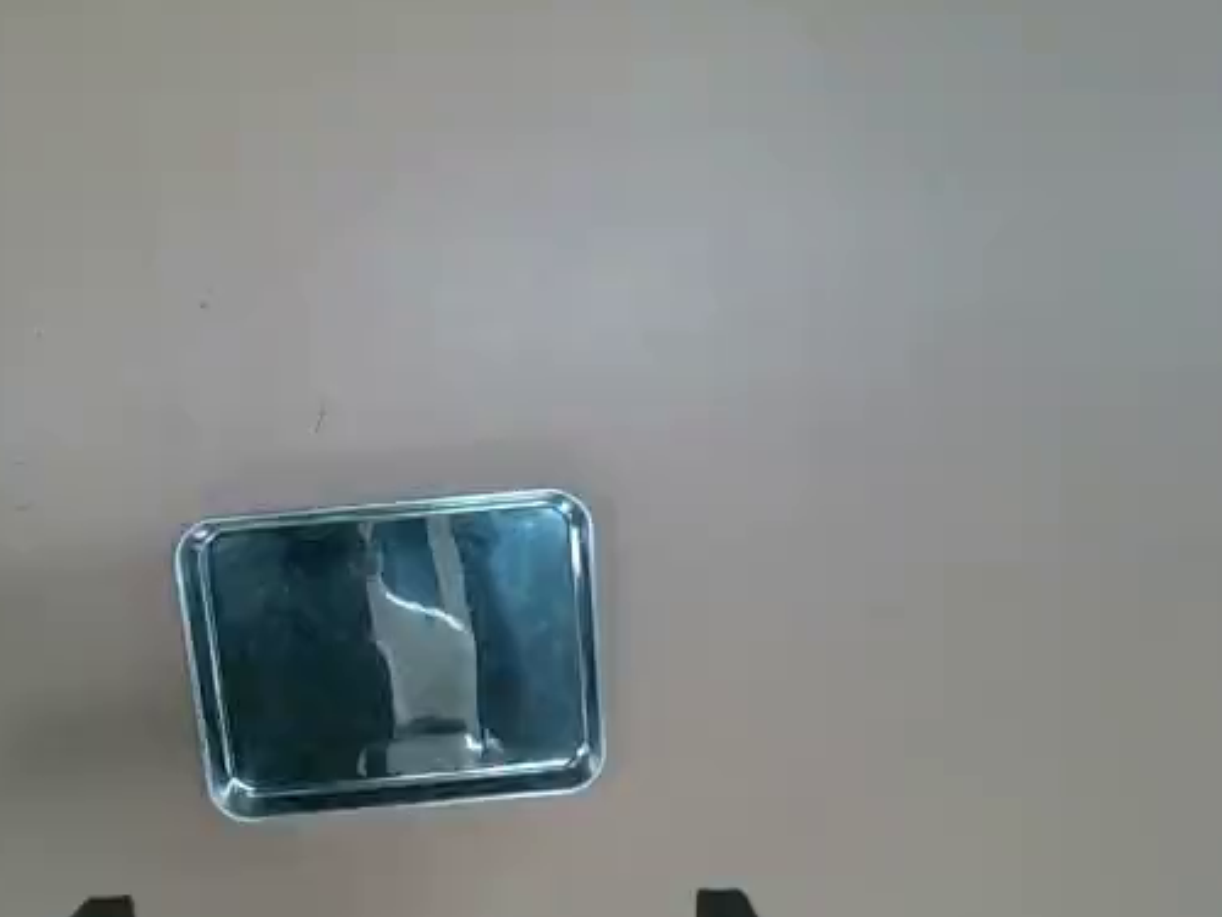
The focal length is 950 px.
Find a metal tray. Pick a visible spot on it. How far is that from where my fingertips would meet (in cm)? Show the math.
Where the fingertips would meet: at (425, 898), depth ≈ 15.6 cm
Metal tray: at (394, 654), depth ≈ 62.5 cm
Ahead = object depth − fingertip depth = 62.5 − 15.6 = 46.9 cm
Right of the fingertips ≈ -4.6 cm
Down from the fingertips ≈ 0.3 cm
Total distance = √(ahead² + right² + down²) = √(46.9² + (-4.6)² + 0.3²) = 47.1 cm
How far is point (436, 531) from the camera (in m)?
0.612
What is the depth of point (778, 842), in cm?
66.2
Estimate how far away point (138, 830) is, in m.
0.646
